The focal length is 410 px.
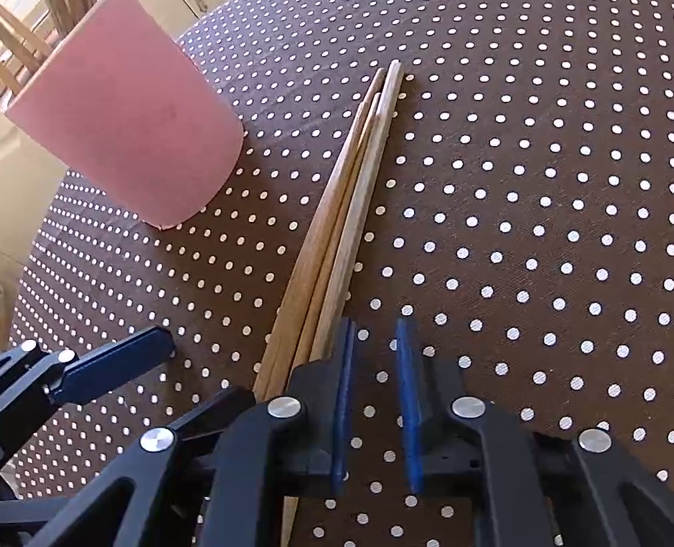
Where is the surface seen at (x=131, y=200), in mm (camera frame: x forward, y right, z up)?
(183, -103, 33)

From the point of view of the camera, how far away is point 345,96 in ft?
0.611

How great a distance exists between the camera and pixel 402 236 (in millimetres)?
146

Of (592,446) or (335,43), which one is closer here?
(592,446)

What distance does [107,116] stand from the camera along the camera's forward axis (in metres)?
0.141

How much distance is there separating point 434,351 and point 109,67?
161mm

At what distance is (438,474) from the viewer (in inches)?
2.66

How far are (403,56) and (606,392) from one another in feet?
0.567

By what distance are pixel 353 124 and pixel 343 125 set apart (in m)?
0.011

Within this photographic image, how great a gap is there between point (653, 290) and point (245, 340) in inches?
5.83

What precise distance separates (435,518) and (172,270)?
6.34 inches

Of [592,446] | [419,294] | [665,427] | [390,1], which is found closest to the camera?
[592,446]

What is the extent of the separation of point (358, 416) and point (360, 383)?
0.011 meters

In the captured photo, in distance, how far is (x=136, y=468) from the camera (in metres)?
0.063

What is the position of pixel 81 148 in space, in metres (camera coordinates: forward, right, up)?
(0.146, -0.111, 0.049)

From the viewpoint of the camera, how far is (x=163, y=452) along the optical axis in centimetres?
6.8

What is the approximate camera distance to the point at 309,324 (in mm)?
141

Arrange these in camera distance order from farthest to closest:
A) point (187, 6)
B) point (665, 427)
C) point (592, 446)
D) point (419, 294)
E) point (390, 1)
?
point (187, 6) > point (390, 1) > point (419, 294) > point (665, 427) > point (592, 446)

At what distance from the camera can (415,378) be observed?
93 millimetres

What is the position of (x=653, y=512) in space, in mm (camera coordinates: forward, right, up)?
(45, 51, -43)

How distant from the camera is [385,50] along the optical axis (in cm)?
18.8

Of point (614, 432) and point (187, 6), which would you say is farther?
point (187, 6)

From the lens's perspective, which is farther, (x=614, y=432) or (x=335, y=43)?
(x=335, y=43)
